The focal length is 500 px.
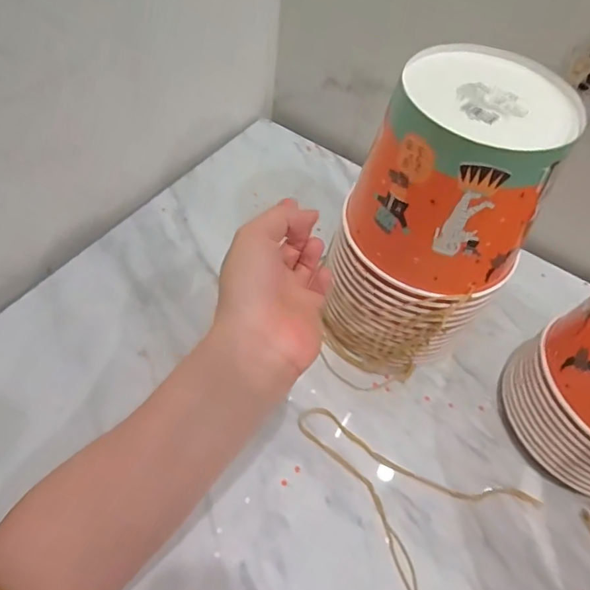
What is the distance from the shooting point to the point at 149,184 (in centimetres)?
64.0

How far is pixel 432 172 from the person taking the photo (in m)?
0.346

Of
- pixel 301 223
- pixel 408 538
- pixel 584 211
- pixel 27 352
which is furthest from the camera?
pixel 584 211

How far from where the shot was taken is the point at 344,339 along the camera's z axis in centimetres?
50.4

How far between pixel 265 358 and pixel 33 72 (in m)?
0.350

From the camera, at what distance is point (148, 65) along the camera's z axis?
1.736 feet

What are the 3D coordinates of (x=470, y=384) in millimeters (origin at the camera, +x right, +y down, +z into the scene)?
(179, 92, 510)

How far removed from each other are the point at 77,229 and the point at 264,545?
398mm

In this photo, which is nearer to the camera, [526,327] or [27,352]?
[27,352]

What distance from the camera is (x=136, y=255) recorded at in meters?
0.556

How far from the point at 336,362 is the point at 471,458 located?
0.504ft

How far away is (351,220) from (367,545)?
0.903ft

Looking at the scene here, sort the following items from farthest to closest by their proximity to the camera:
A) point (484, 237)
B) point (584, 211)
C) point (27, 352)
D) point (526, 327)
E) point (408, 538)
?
point (584, 211), point (526, 327), point (27, 352), point (408, 538), point (484, 237)

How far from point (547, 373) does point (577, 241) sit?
479 millimetres

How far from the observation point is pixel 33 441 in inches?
17.20

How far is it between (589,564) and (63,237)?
1.972ft

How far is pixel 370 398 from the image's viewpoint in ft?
1.595

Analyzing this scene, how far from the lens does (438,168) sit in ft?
1.124

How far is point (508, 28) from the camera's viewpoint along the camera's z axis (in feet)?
2.450

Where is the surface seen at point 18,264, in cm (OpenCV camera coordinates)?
(-29.8, -3.3, 53.2)

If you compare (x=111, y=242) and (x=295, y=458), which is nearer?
(x=295, y=458)

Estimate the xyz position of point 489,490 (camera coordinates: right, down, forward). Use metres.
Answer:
(0.174, 0.175, 0.444)

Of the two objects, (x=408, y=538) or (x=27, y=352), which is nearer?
(x=408, y=538)
